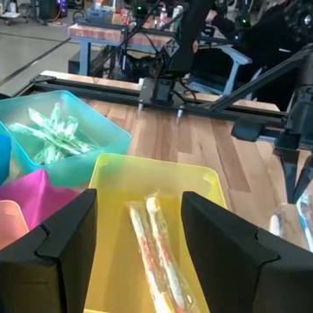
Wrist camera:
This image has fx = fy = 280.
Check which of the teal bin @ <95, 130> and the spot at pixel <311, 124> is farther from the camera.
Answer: the teal bin @ <95, 130>
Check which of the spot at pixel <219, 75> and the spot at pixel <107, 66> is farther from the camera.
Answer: the spot at pixel <107, 66>
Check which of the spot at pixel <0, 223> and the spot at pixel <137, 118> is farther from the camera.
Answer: the spot at pixel <137, 118>
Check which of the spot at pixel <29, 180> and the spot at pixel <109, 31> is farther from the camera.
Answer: the spot at pixel <109, 31>
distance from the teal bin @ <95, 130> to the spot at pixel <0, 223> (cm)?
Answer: about 29.1 cm
